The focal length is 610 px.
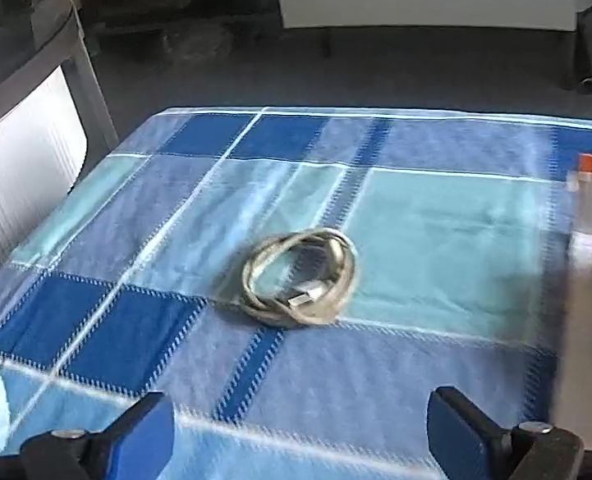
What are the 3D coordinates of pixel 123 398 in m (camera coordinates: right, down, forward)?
(-0.081, 0.074, 0.273)

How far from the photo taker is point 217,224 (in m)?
0.368

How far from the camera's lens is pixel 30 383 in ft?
0.949

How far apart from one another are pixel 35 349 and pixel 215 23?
1255mm

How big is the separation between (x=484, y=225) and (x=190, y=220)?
177 mm

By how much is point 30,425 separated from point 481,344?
0.215 metres

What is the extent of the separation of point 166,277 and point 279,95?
1085mm

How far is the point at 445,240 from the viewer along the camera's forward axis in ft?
1.057

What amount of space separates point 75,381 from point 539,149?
31.2 cm

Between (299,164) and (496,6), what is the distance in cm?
83.5

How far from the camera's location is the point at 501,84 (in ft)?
4.084

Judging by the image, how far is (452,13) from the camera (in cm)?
108.6

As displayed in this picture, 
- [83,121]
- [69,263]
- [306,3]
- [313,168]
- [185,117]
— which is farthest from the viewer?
[306,3]

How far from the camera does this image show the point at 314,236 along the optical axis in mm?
327

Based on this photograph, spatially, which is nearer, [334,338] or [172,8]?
[334,338]

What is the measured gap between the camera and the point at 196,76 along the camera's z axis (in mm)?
1533

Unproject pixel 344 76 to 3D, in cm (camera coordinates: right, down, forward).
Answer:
(11.2, -37.9, 138.6)

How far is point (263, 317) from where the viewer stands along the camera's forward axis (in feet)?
0.956

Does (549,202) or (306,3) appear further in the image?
(306,3)

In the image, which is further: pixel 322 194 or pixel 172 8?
pixel 172 8

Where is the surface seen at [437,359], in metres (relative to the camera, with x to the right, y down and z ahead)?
(0.062, 0.052, 0.261)

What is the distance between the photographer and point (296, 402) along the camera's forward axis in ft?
0.843

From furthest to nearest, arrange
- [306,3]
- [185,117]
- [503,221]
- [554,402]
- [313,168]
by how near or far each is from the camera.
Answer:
[306,3]
[185,117]
[313,168]
[503,221]
[554,402]
